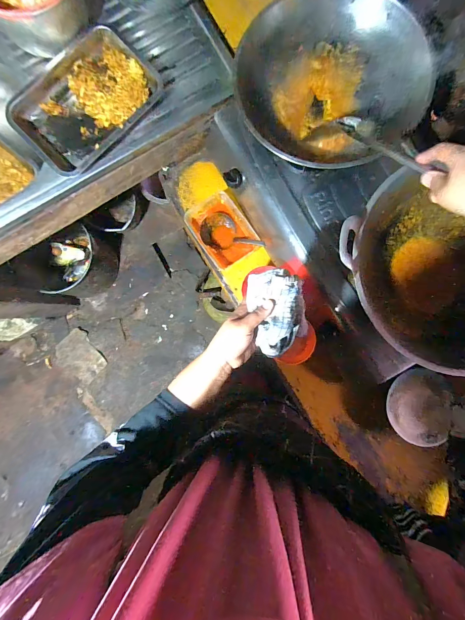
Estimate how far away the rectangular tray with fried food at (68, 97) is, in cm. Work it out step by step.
Edges: (35, 149), (133, 51)
Real size ≈ 30.9 cm
Size in pixels = √((133 − 35)² + (149 − 51)²) = 139 px
Focal length ≈ 280 px
Distance = focal length × real size / size in pixels = 280 × 30.9 / 139 = 62.2 cm
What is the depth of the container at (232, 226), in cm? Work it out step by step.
Edges: (212, 196), (258, 266)
Real size ≈ 21.1 cm
Size in pixels = √((258 − 212)² + (266 − 196)²) = 84 px
Distance = focal length × real size / size in pixels = 280 × 21.1 / 84 = 70.3 cm
